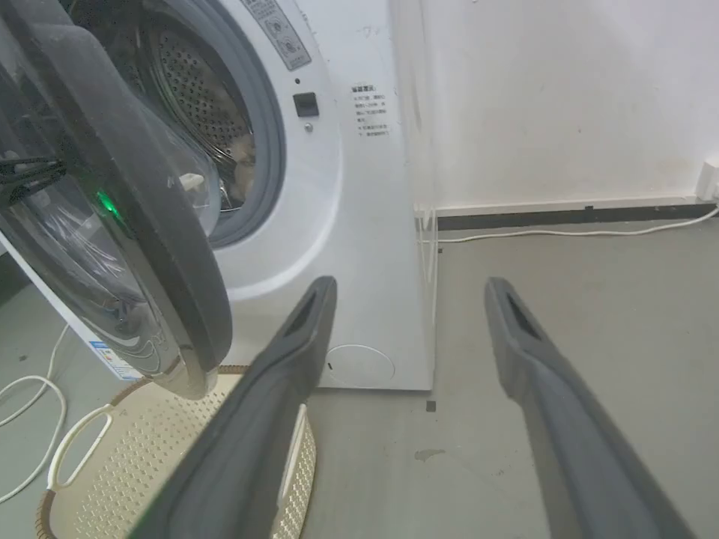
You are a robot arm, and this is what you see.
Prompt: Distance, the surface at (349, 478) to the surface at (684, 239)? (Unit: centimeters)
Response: roughly 93 centimeters

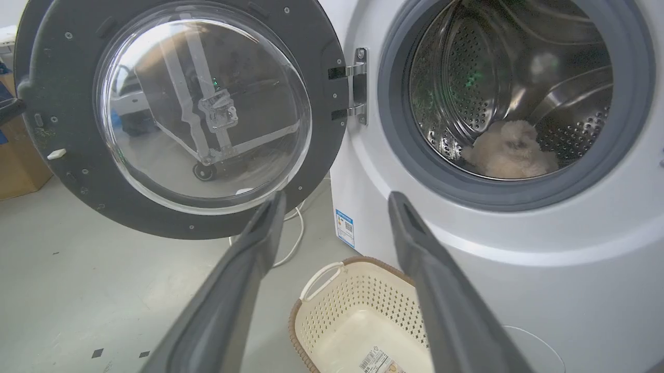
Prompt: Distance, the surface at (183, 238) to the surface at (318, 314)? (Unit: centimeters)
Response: roughly 31 centimeters

